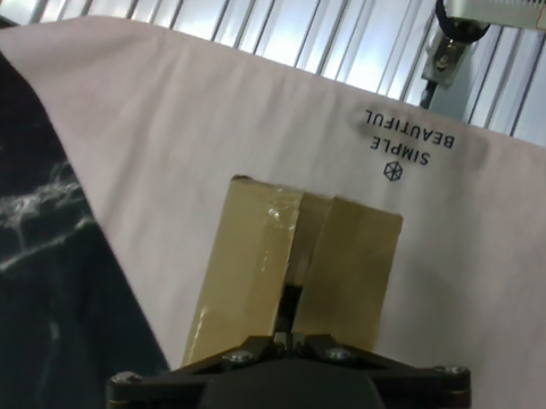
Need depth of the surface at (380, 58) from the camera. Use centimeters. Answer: 46.8
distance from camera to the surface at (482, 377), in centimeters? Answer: 44.4
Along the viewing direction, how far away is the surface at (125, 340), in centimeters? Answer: 45.7
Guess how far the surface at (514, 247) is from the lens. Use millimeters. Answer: 448
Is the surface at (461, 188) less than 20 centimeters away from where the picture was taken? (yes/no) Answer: No.
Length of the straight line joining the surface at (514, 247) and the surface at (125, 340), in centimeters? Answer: 35.2
